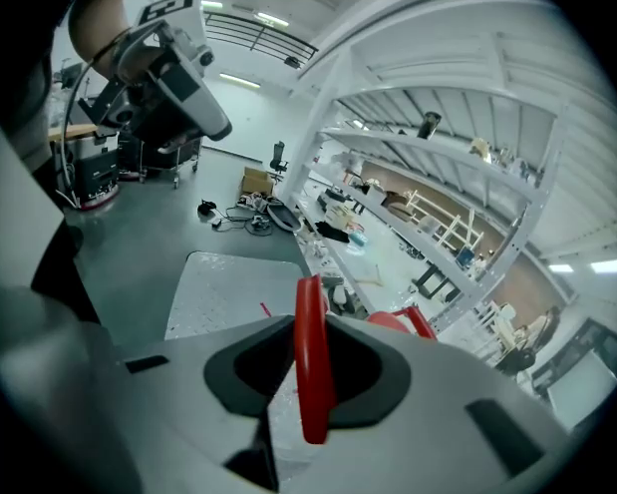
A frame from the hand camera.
**What distance separates point <227, 323> from the camera, in metres?**
Approx. 0.51 metres.

**What distance separates point <173, 284> from the camera, in metres?**
Approx. 0.69 metres.

**What distance separates point <219, 192> from the camera, in metres?**
Approx. 1.80 metres.

**What distance separates point <224, 211> from the camera, in metres?**
Approx. 1.48 metres.

**What distance separates point <207, 174> from the camera, in metres?**
Approx. 2.17 metres.

**What distance separates point <259, 194> from the camera, in metres?**
Approx. 1.87 metres.

